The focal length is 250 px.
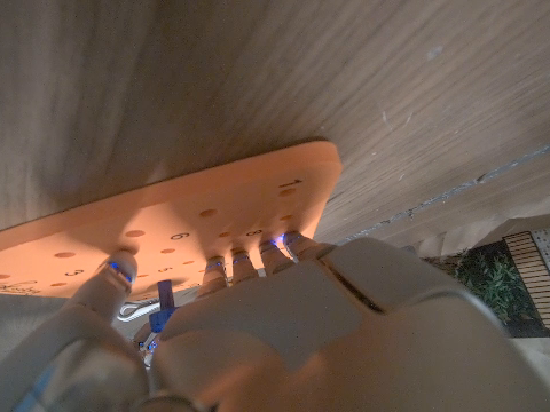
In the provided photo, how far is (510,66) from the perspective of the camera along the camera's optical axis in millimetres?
99

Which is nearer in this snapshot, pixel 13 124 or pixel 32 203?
pixel 13 124

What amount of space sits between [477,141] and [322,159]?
96 mm

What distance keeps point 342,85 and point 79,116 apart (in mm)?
76

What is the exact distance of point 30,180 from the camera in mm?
74

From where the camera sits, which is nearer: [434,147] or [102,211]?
[102,211]

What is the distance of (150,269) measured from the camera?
13.4 cm

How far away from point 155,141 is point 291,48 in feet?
0.154

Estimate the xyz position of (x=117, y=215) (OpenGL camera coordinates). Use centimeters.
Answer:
(-5.4, -0.3, -8.1)

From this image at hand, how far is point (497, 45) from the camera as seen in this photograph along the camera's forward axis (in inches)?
3.46

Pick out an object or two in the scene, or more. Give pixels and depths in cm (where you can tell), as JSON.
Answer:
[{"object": "peg", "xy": [164, 308]}, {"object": "board", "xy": [163, 223], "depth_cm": 9.3}]

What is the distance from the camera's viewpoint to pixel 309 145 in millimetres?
91

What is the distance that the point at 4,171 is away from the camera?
0.222 ft

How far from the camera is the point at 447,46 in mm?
82

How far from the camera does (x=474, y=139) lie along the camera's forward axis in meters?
0.138

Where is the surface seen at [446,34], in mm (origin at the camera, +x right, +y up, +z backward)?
(46, 43, -79)

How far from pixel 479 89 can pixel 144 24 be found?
0.113 m
